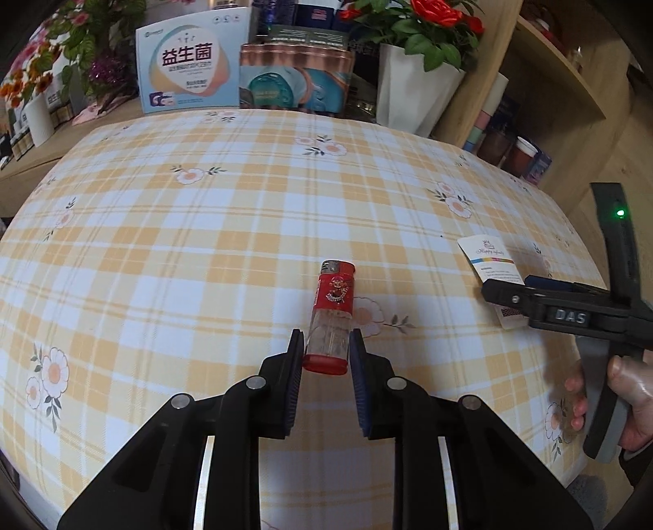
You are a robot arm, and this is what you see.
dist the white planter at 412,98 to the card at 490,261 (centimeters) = 35.0
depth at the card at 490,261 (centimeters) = 20.9
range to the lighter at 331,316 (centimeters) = 12.8
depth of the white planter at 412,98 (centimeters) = 36.6
